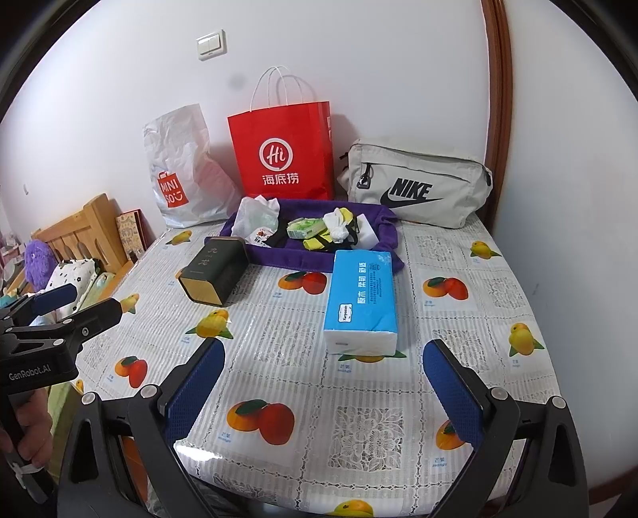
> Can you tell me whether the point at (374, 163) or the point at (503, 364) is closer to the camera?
Comparing the point at (374, 163) and the point at (503, 364), the smaller distance from the camera belongs to the point at (503, 364).
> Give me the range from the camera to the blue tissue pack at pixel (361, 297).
The picture puts the blue tissue pack at pixel (361, 297) at a depth of 12.0 inches.
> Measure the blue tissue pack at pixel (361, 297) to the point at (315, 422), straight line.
The vector from the blue tissue pack at pixel (361, 297) to the point at (315, 422) has a length of 6.4 inches.
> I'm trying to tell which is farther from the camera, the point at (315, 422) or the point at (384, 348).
Between the point at (315, 422) and the point at (384, 348), the object deeper in the scene is the point at (384, 348).
